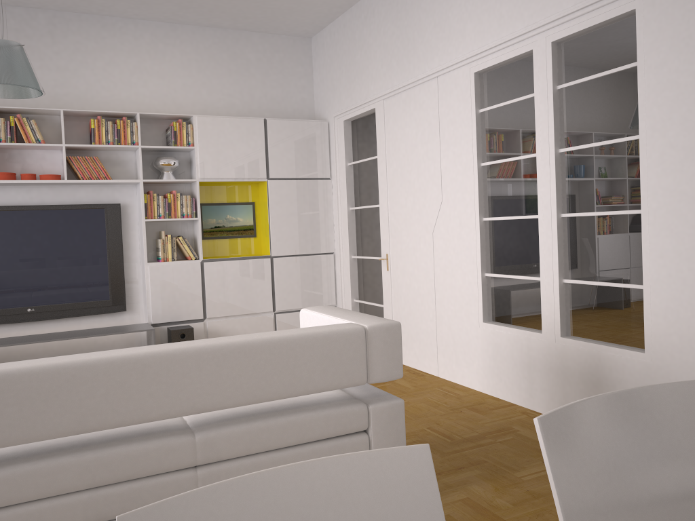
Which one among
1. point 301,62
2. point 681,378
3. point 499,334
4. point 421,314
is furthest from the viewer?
point 301,62

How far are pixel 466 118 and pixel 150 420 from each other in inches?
127

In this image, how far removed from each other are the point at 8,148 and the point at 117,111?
1075 mm

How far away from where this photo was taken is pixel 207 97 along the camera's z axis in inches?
255

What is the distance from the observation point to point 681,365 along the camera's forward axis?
306cm

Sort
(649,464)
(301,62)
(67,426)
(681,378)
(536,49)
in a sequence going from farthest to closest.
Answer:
(301,62) > (536,49) > (681,378) > (67,426) > (649,464)

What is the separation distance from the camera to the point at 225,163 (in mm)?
6186

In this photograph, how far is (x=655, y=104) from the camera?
3.11 meters

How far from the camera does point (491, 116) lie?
14.2 feet

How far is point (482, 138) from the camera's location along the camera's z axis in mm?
4423

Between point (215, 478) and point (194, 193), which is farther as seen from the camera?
point (194, 193)

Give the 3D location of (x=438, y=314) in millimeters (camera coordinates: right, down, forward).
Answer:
(755, 551, 4979)

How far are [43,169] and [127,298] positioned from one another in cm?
147

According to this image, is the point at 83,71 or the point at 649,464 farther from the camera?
the point at 83,71

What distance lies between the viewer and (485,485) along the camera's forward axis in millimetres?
2924

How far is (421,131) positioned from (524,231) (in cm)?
144

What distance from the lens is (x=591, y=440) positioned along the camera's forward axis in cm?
113

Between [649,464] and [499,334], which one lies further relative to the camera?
[499,334]

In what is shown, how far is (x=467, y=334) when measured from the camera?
15.2ft

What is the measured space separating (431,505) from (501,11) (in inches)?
152

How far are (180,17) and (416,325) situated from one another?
3.91m

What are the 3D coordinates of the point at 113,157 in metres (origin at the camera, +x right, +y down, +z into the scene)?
(-2.33, -0.90, 5.99)

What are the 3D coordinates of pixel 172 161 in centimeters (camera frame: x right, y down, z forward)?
(-174, -86, 599)
